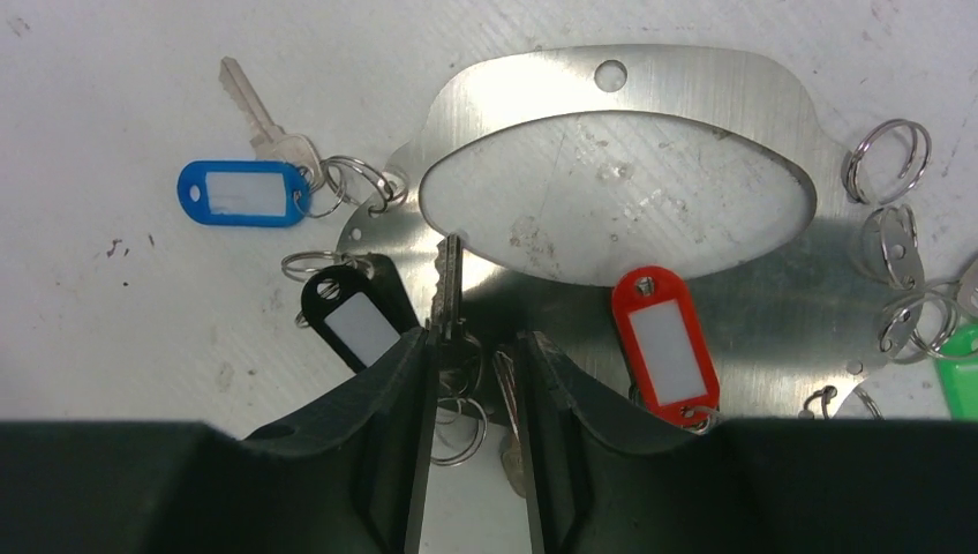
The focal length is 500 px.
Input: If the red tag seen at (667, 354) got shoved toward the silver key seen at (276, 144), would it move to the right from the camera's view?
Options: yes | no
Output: no
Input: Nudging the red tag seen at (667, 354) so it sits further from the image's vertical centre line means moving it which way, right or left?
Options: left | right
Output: right
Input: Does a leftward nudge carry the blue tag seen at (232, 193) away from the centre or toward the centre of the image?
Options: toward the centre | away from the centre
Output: away from the centre
